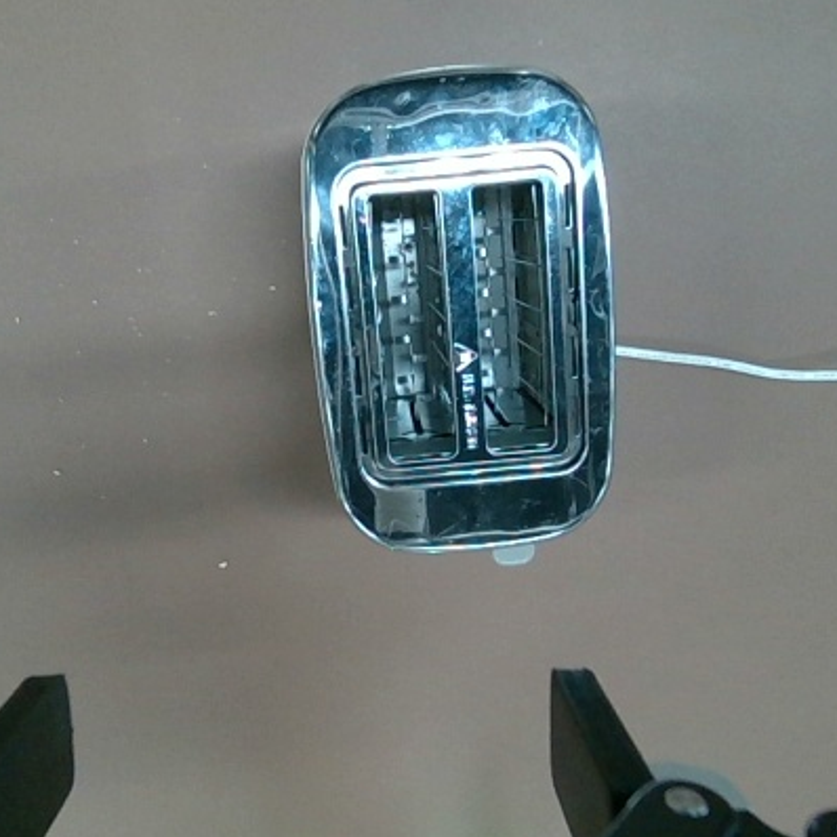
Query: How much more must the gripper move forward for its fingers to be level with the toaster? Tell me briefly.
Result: 26 cm.
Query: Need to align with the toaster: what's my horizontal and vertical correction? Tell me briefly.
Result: The offset is 6 cm to the right and 7 cm up.
